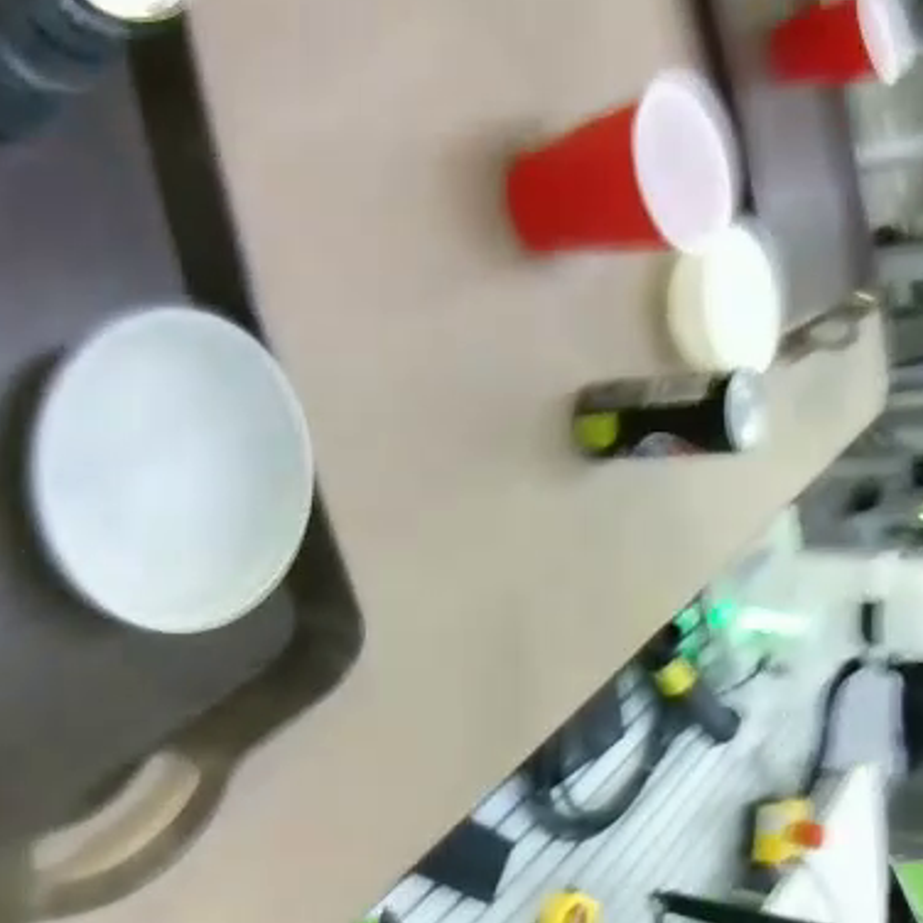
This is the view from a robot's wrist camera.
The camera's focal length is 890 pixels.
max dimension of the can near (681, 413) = 11 cm.
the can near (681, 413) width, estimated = 5 cm.
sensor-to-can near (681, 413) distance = 49 cm.
